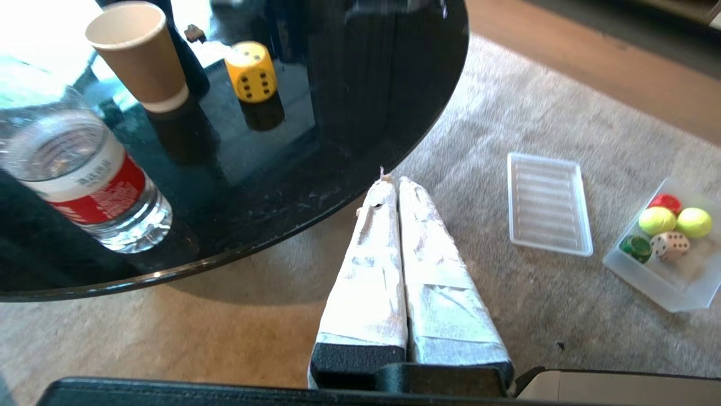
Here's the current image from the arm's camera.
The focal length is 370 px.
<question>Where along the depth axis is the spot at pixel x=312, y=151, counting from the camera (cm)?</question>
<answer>40.1</answer>
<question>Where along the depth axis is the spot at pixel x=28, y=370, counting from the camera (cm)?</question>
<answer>67.5</answer>
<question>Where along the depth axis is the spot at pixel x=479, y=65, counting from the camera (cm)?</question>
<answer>115.8</answer>
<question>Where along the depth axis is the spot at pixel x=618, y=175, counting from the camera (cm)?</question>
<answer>92.9</answer>
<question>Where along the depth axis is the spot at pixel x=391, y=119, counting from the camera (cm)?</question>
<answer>43.3</answer>
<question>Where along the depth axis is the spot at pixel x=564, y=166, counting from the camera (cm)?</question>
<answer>93.8</answer>
